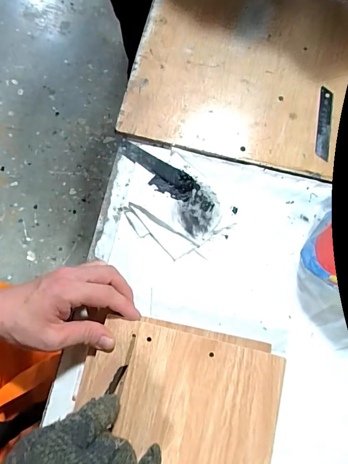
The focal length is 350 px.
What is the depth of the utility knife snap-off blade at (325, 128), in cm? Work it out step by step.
Endpoints: (327, 88), (321, 159)
Actual size ≈ 8.8 cm
Size in pixels = √((327 - 321)² + (159 - 88)²) = 71 px
Distance from the camera = focal length × actual size / size in pixels = 350 × 8.8 / 71 = 43.4 cm
